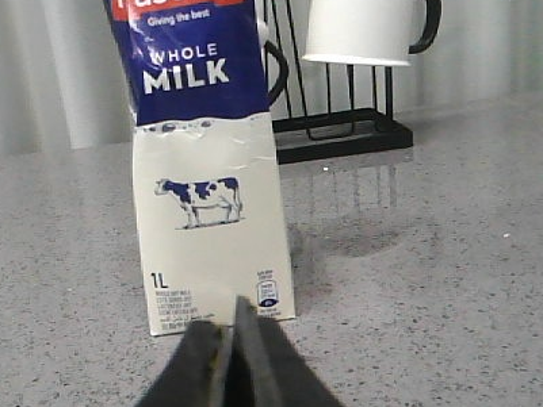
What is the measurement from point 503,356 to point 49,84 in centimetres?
60.9

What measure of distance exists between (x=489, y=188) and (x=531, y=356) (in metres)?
0.229

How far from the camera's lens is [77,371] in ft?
1.017

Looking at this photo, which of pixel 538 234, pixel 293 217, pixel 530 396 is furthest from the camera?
pixel 293 217

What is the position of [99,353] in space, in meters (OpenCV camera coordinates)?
(-0.084, 0.074, 0.323)

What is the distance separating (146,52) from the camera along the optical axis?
27.9cm

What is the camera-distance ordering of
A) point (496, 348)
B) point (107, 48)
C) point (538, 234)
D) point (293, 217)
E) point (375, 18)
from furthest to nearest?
point (107, 48)
point (375, 18)
point (293, 217)
point (538, 234)
point (496, 348)

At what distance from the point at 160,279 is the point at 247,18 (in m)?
0.128

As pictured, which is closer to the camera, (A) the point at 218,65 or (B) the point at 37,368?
(A) the point at 218,65

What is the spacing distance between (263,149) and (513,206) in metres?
0.233

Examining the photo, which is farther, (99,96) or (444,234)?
(99,96)

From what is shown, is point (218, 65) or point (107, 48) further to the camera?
point (107, 48)

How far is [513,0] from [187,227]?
1.986 ft

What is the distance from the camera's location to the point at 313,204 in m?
0.503

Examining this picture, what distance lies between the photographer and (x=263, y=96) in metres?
0.295

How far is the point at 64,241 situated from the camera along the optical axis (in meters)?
0.478

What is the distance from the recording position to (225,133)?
295 millimetres

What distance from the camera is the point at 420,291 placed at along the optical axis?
0.358 meters

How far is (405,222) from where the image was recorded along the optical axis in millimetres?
454

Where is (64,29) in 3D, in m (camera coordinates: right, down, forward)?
(-0.224, -0.189, 0.715)

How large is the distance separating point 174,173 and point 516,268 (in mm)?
199

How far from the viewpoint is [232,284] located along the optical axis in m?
0.323

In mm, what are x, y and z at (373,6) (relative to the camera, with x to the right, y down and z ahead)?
(82, -160, 551)
